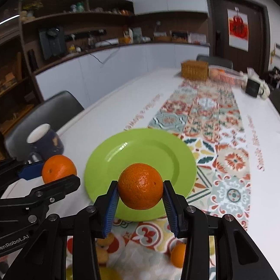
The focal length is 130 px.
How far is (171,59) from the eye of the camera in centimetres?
157.7

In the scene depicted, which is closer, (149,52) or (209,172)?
(209,172)

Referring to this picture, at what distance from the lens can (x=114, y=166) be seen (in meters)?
0.27

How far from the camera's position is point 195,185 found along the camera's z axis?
0.735 ft

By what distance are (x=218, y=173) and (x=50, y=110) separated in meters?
0.60

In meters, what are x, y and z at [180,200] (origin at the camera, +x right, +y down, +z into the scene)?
(0.029, 0.043, 0.086)

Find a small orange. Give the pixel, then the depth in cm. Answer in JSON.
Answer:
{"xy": [178, 255], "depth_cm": 11.8}

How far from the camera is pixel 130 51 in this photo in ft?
4.41

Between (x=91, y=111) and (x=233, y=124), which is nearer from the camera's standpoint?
(x=233, y=124)

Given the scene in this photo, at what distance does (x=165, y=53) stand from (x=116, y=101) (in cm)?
152.7

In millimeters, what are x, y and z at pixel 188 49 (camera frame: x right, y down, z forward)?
(626, -1214, 1371)

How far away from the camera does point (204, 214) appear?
0.07 m

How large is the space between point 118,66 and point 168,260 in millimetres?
1522

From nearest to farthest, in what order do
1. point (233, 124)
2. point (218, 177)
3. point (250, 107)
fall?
point (218, 177) → point (233, 124) → point (250, 107)

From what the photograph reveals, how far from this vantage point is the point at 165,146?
0.29 metres

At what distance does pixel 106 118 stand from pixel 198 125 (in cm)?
29.2

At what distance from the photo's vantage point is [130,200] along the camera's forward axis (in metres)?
0.10

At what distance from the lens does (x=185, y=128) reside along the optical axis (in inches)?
13.85
